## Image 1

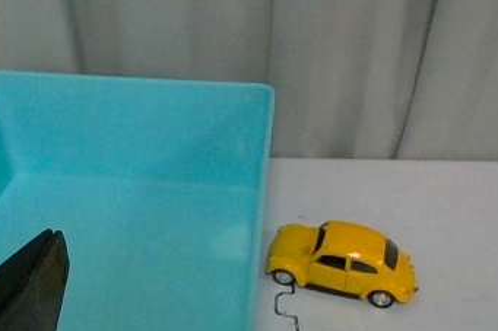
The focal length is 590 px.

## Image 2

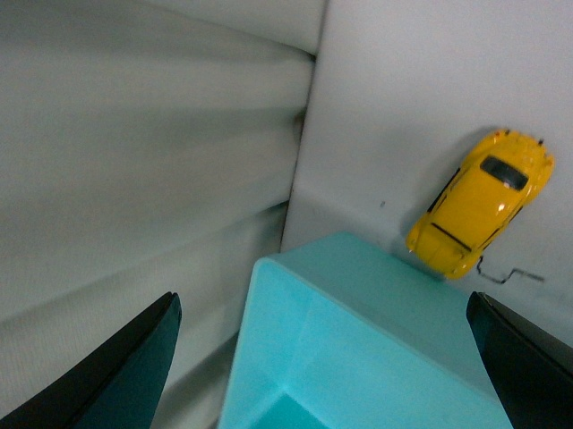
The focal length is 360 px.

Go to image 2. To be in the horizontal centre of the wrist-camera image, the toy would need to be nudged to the left.
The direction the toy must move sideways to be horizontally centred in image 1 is left.
